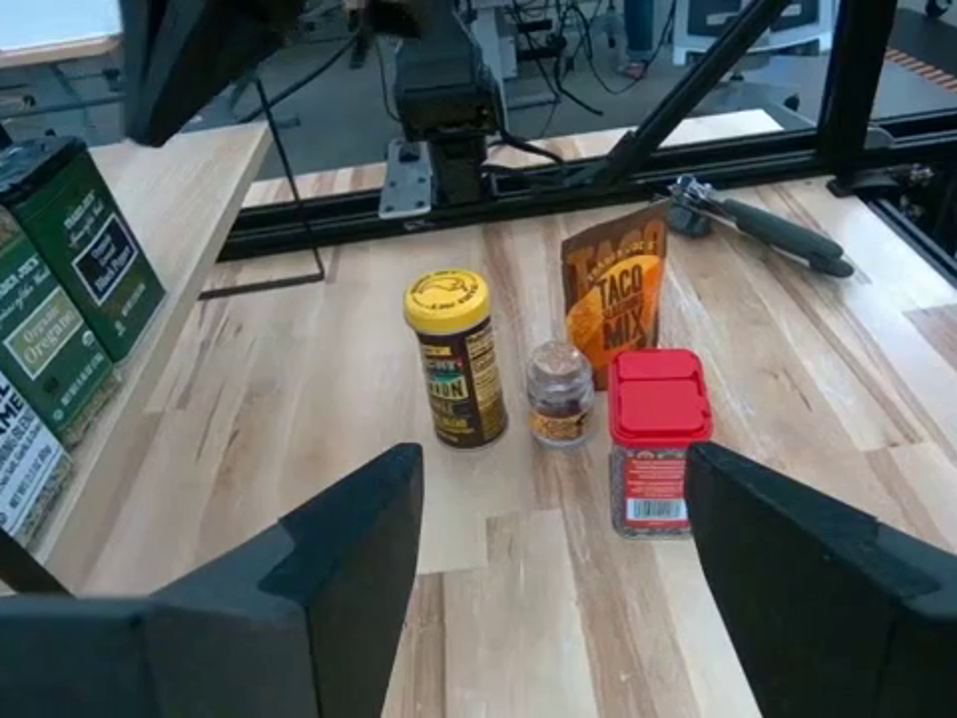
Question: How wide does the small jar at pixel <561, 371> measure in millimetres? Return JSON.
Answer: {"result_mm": 39}

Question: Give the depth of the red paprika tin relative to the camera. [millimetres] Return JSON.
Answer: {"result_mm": 318}

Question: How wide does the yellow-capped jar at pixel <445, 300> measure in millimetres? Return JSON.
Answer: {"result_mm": 43}

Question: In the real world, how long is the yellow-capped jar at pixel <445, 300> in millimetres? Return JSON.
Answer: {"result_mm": 114}

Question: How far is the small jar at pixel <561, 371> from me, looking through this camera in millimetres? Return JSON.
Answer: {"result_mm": 374}

